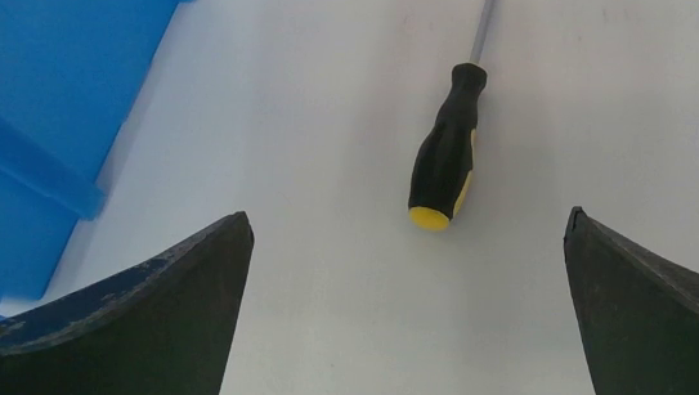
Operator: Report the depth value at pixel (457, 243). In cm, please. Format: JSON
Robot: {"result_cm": 24.0}
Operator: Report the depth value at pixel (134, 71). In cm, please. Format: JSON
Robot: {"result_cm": 30.2}
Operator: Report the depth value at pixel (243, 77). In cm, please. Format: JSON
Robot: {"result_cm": 30.0}
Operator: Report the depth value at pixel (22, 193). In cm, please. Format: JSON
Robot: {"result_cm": 24.3}
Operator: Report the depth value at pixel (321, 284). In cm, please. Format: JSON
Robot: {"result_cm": 24.5}
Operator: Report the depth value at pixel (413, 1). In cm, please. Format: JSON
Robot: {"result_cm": 30.0}
